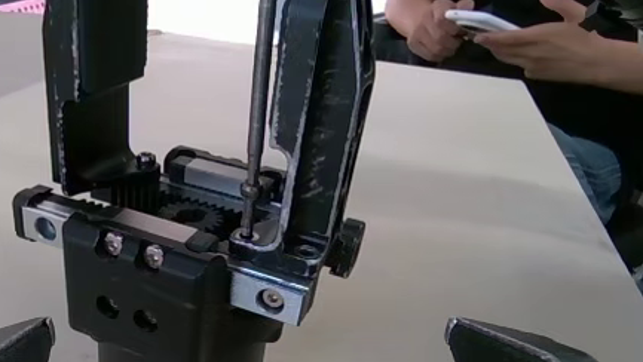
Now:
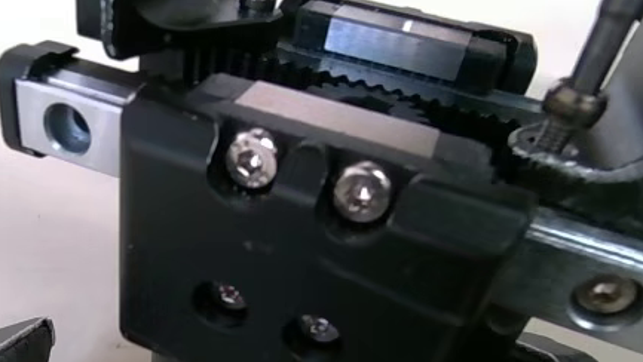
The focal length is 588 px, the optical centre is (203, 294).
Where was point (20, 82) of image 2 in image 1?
[23, 207]
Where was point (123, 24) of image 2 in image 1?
[71, 180]
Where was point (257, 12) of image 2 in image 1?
[145, 167]
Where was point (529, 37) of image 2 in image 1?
[281, 173]
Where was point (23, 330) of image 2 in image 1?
on the gripper
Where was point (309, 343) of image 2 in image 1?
[147, 323]
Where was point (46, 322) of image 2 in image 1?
on the gripper
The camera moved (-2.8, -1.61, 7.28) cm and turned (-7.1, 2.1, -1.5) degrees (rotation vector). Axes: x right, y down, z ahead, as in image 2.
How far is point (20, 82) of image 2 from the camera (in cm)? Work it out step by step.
Match in image 1: (23, 207)
Lens distortion: small
Corrected for the turn = (23, 207) rotated by (7.1, -2.1, 1.5) degrees = (-3, 124)
Parallax in y = 124 - 82 = 42 px
Pixels from centre = 124 - 294 = -170 px
Depth = (focal length * move down - pixels from centre * move ahead) / parallax = (588 * (-1.61) - (-170) * 7.28) / 42 = (-946.68 - (-1237.6)) / 42 = 290.92 / 42 = 6.9 cm
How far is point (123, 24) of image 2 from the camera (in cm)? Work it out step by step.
Match in image 1: (71, 180)
Lens distortion: small
Corrected for the turn = (71, 180) rotated by (7.1, -2.1, 1.5) degrees = (47, 97)
Parallax in x = 47 - 123 = -76 px
Pixels from centre = 47 - 203 = -156 px
Depth = (focal length * move right - pixels from centre * move ahead) / parallax = (588 * (-2.8) - (-156) * 7.28) / (-76) = (-1646.4 - (-1135.68)) / (-76) = -510.72 / (-76) = 6.7 cm
